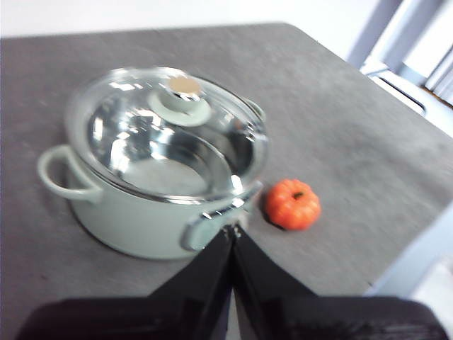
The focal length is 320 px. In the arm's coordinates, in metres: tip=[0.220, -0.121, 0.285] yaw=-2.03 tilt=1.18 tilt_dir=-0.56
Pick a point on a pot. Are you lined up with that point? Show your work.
Pot: pixel (164, 155)
Spot straight below the gripper: below the picture
Gap right in the picture ~ -0.052 m
Gap up in the picture ~ 0.322 m
Picture right, in the arm's axes = (cos(yaw), sin(yaw)) = (cos(-2.03), sin(-2.03)) = (-0.443, -0.896)
Picture up, in the arm's axes = (-sin(yaw), cos(yaw)) = (0.896, -0.443)
Move = gap right * picture right + gap up * picture up = -0.052 * (-0.443, -0.896) + 0.322 * (0.896, -0.443) = (0.312, -0.096) m
Goal = tip + move = (0.220, -0.121) + (0.312, -0.096) = (0.532, -0.217) m
Distance to move = sqrt(0.312**2 + (-0.096)**2) = 0.326 m
Lined up (within 0.02 m)? 0.326 >= 0.02, so no
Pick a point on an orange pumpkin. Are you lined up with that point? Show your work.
Orange pumpkin: pixel (293, 207)
Spot straight below the gripper: below the picture
Gap right in the picture ~ 0.150 m
Gap up in the picture ~ 0.231 m
Picture right, in the arm's axes = (cos(yaw), sin(yaw)) = (cos(-2.03), sin(-2.03)) = (-0.443, -0.896)
Picture up, in the arm's axes = (-sin(yaw), cos(yaw)) = (0.896, -0.443)
Move = gap right * picture right + gap up * picture up = 0.150 * (-0.443, -0.896) + 0.231 * (0.896, -0.443) = (0.141, -0.237) m
Goal = tip + move = (0.220, -0.121) + (0.141, -0.237) = (0.361, -0.358) m
Distance to move = sqrt(0.141**2 + (-0.237)**2) = 0.276 m
Lined up (within 0.02 m)? 0.276 >= 0.02, so no
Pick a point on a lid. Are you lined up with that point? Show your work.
Lid: pixel (165, 134)
Spot straight below the gripper: below the picture
Gap right in the picture ~ -0.054 m
Gap up in the picture ~ 0.327 m
Picture right, in the arm's axes = (cos(yaw), sin(yaw)) = (cos(-2.03), sin(-2.03)) = (-0.443, -0.896)
Picture up, in the arm's axes = (-sin(yaw), cos(yaw)) = (0.896, -0.443)
Move = gap right * picture right + gap up * picture up = -0.054 * (-0.443, -0.896) + 0.327 * (0.896, -0.443) = (0.317, -0.096) m
Goal = tip + move = (0.220, -0.121) + (0.317, -0.096) = (0.537, -0.217) m
Distance to move = sqrt(0.317**2 + (-0.096)**2) = 0.331 m
Lined up (within 0.02 m)? 0.331 >= 0.02, so no
